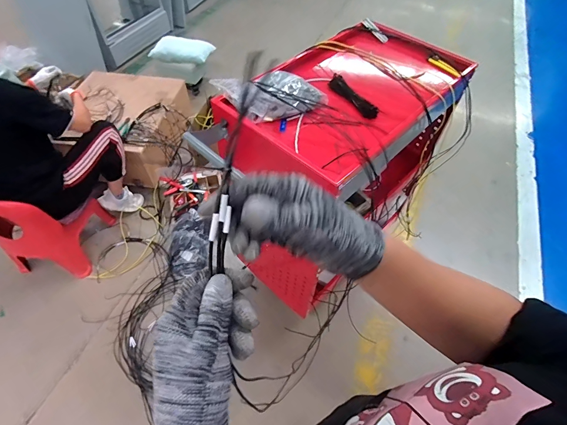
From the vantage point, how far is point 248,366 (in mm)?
1213

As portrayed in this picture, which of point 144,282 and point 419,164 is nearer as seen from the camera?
point 419,164

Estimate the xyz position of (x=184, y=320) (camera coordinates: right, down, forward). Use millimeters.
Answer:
(-76, 82, 251)

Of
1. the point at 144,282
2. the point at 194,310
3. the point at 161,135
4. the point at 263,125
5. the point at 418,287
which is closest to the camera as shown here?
the point at 194,310

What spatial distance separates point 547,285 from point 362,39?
1.377 metres

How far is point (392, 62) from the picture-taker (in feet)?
3.621

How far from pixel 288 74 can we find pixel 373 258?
0.708 meters

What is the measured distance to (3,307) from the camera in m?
1.364

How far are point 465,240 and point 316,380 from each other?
124.5 centimetres

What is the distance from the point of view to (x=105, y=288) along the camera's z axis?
4.792 ft

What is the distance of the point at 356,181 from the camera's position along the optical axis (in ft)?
3.708

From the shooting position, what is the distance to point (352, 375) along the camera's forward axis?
1290 mm

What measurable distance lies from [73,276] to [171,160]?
2.305 ft

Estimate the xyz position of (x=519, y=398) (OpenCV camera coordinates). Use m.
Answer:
(0.151, 0.119, 0.211)

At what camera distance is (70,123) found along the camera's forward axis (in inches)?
50.53

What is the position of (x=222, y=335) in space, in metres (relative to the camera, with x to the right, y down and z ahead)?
(-0.046, 0.092, 0.248)

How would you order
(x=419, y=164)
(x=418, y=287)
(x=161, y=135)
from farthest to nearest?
(x=161, y=135) > (x=419, y=164) > (x=418, y=287)

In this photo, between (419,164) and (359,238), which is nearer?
(359,238)

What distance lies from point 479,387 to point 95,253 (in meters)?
1.652

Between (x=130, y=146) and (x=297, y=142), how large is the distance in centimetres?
109.7

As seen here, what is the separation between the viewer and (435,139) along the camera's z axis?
3.656ft

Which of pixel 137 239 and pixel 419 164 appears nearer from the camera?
pixel 419 164

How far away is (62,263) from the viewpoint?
4.731 ft
